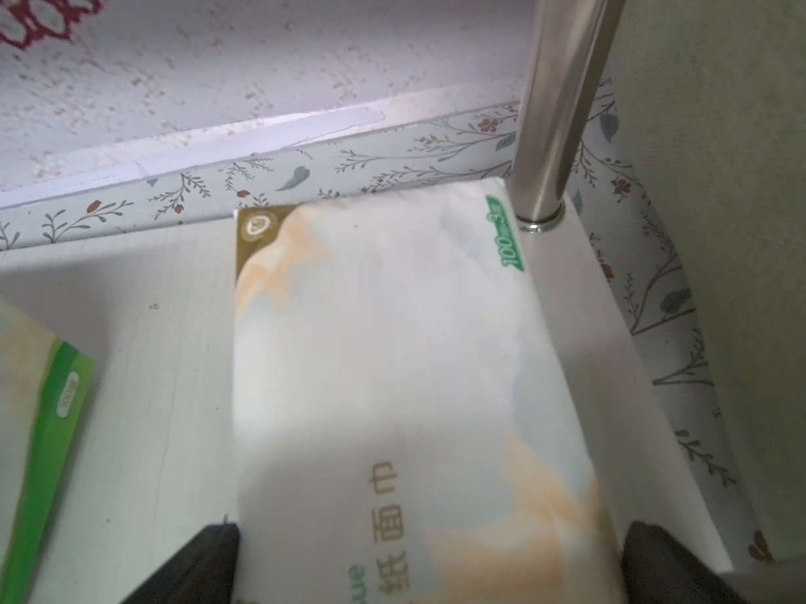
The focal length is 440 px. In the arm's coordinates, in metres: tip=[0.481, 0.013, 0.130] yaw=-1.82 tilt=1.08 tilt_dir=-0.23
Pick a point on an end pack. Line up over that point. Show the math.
End pack: pixel (407, 428)
Spot straight below the gripper: (433, 554)
Error right in the picture ≈ -0.006 m
Error up in the picture ≈ 0.023 m
Picture right, in the arm's axes = (cos(yaw), sin(yaw)) = (cos(-1.82), sin(-1.82)) = (-0.247, -0.969)
Picture up, in the arm's axes = (-sin(yaw), cos(yaw)) = (0.969, -0.247)
Move = error right · picture right + error up · picture up = -0.006 · (-0.247, -0.969) + 0.023 · (0.969, -0.247) = (0.024, 0.000) m
Goal = tip + move = (0.481, 0.013) + (0.024, 0.000) = (0.505, 0.013) m
Distance to move = √(0.024² + 0.000²) = 0.024 m
Lined up already (within 0.02 m)? 0.024 ≥ 0.02, so no
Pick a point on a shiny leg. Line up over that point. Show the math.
Shiny leg: pixel (563, 51)
Spot straight below the gripper: (433, 554)
Error right in the picture ≈ 0.044 m
Error up in the picture ≈ 0.136 m
Picture right, in the arm's axes = (cos(yaw), sin(yaw)) = (cos(-1.82), sin(-1.82)) = (-0.247, -0.969)
Picture up, in the arm's axes = (-sin(yaw), cos(yaw)) = (0.969, -0.247)
Move = error right · picture right + error up · picture up = 0.044 · (-0.247, -0.969) + 0.136 · (0.969, -0.247) = (0.121, -0.076) m
Goal = tip + move = (0.481, 0.013) + (0.121, -0.076) = (0.602, -0.063) m
Distance to move = √(0.121² + (-0.076)²) = 0.143 m
Lined up already (within 0.02 m)? 0.143 ≥ 0.02, so no
